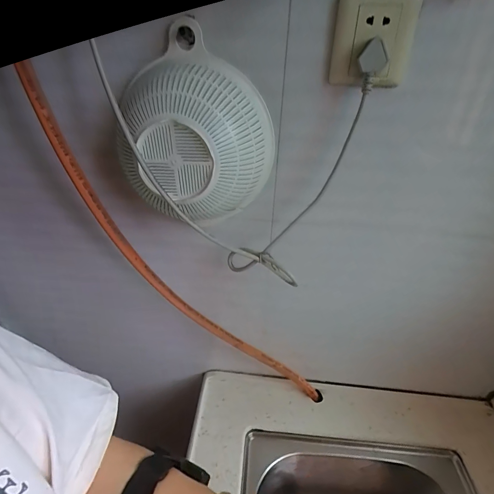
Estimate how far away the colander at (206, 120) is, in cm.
38.8
